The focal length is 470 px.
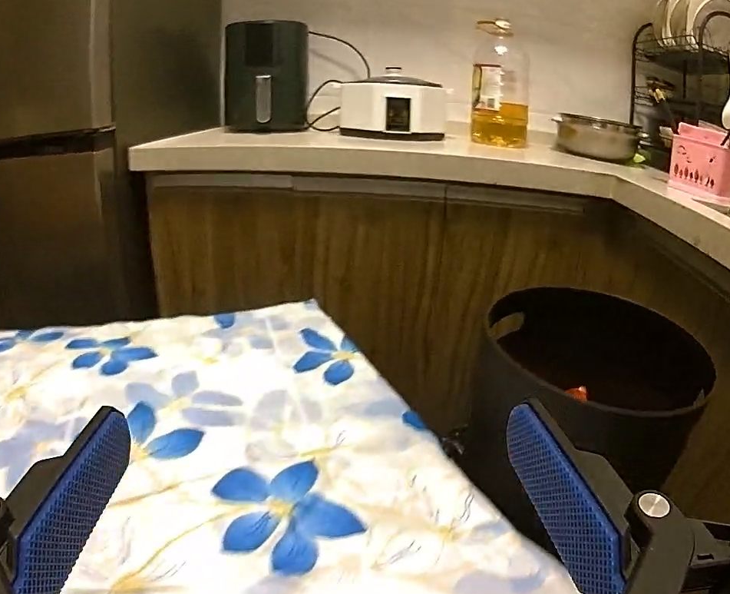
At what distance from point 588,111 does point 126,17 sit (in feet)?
4.256

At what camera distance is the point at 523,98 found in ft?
3.579

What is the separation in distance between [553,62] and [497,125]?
0.389 meters

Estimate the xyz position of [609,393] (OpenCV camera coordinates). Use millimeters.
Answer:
(273, 107, 464)

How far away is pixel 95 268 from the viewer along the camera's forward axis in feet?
2.685

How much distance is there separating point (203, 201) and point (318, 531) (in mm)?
766

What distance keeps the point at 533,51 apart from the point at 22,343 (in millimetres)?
1433

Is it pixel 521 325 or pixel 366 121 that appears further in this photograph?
pixel 366 121

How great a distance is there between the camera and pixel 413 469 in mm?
331

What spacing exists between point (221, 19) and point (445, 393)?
1232 mm

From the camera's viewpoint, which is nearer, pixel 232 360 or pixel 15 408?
pixel 15 408

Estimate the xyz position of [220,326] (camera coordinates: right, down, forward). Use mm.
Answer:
(-167, 35, 527)

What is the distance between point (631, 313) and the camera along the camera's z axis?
1.444ft

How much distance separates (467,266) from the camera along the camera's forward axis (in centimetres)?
91.1

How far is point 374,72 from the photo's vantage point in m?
1.264

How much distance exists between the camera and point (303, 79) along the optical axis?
1.131 metres

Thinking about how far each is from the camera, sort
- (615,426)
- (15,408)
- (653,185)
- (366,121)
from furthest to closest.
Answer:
1. (366,121)
2. (653,185)
3. (15,408)
4. (615,426)

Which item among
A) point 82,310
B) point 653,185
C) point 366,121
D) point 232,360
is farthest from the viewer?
point 366,121

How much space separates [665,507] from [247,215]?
89.5cm

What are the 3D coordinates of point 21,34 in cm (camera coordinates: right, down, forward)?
(-65.1, -50.7, 61.5)

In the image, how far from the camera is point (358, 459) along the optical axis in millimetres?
333

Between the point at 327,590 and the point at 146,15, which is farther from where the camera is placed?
the point at 146,15

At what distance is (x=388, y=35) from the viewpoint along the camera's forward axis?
47.85 inches
